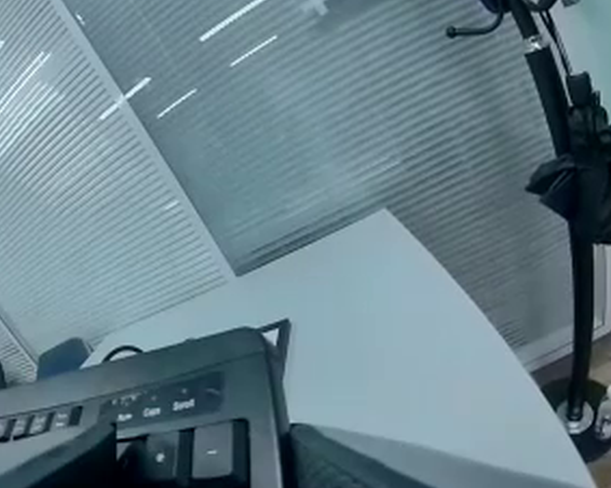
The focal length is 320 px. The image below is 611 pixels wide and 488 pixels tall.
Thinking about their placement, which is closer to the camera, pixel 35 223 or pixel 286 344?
pixel 286 344

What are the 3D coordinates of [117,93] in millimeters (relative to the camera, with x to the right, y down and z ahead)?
(-464, -409, 708)

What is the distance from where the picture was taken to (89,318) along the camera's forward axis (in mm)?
974

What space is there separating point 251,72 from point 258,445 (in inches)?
32.23

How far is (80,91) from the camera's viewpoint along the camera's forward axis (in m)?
0.711

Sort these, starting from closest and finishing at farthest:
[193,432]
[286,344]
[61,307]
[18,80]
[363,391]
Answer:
[193,432] < [363,391] < [286,344] < [18,80] < [61,307]

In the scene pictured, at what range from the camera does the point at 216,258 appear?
88.5cm

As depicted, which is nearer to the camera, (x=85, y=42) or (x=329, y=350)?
(x=329, y=350)

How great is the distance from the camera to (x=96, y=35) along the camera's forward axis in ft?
2.196

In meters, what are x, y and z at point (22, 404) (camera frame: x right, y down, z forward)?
(-0.116, 0.071, 0.093)

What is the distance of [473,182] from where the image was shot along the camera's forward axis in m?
0.844

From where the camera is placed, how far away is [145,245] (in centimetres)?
88.1

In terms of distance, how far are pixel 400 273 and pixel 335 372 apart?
0.709ft

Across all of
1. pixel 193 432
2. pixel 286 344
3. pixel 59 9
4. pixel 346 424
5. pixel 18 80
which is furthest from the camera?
pixel 18 80

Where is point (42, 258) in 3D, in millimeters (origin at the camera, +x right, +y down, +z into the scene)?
(-912, 41, 884)

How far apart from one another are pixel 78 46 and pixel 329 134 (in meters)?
0.720

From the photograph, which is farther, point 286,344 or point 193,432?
point 286,344

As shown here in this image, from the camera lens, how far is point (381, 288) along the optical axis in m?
0.541

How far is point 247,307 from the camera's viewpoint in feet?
2.295

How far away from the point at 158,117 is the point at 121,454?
2.816ft

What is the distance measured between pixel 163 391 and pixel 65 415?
0.044 meters

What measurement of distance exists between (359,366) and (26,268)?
3.908 feet

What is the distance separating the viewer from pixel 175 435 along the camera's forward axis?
0.280 feet
